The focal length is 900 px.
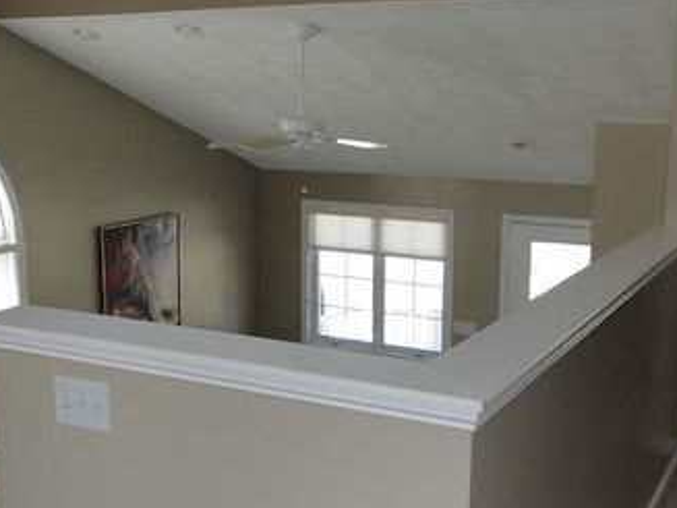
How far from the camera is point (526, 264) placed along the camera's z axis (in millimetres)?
8845

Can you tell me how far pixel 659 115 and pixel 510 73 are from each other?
1055 millimetres

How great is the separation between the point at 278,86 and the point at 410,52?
1.46 meters

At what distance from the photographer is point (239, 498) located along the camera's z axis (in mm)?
1720

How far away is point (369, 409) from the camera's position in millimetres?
1535

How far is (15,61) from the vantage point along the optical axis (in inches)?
262

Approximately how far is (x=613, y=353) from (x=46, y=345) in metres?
1.42

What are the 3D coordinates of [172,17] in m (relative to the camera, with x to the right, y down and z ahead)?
(-1.08, -1.54, 5.85)

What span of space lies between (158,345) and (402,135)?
6.34 meters

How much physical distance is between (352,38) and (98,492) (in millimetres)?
4486

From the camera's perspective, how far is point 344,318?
1000 centimetres

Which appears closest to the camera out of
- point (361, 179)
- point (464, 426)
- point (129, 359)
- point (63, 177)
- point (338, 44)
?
point (464, 426)

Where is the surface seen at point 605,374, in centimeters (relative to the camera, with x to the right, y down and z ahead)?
(69, 31, 230)

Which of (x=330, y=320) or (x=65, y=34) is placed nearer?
(x=65, y=34)

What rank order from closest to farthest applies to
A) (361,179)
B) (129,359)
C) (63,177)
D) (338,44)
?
(129,359) → (338,44) → (63,177) → (361,179)

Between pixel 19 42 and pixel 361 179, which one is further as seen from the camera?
pixel 361 179

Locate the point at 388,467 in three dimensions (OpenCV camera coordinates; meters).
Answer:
(0.09, 0.37, 1.54)

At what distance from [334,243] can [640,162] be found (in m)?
5.91

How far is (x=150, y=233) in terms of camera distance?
8.23m

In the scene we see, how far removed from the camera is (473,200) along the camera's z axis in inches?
355

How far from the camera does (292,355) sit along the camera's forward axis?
5.49 ft

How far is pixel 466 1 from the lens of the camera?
4896 millimetres

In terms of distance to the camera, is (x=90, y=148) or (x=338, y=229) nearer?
(x=90, y=148)
